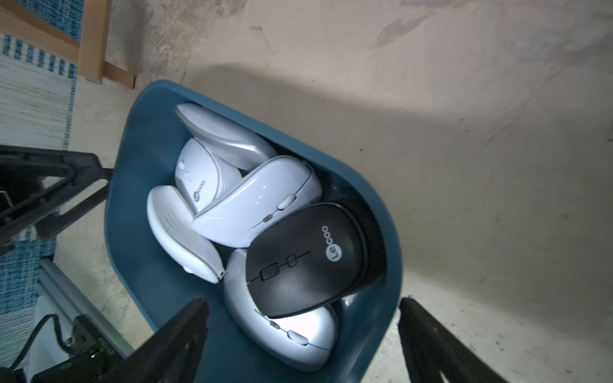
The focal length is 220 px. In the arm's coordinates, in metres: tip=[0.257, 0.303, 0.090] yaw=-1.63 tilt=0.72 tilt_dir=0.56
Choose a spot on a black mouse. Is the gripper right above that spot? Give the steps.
Black mouse: pixel (308, 258)
Going straight down, the gripper lands at: (329, 290)
Offset right in the picture ≈ -0.012 m
Offset up in the picture ≈ 0.015 m
Picture right, in the arm's axes = (cos(yaw), sin(yaw)) = (cos(-1.63), sin(-1.63)) = (-0.059, -0.998)
Picture up, in the arm's axes = (-sin(yaw), cos(yaw)) = (0.998, -0.059)
Move = offset right · picture right + offset up · picture up = -0.012 · (-0.059, -0.998) + 0.015 · (0.998, -0.059) = (0.016, 0.011) m
Goal = tip + move = (0.257, 0.303) + (0.016, 0.011) = (0.273, 0.314) m
Length of the move = √(0.016² + 0.011²) = 0.019 m
Lined up (within 0.02 m)? 0.019 < 0.02, so yes
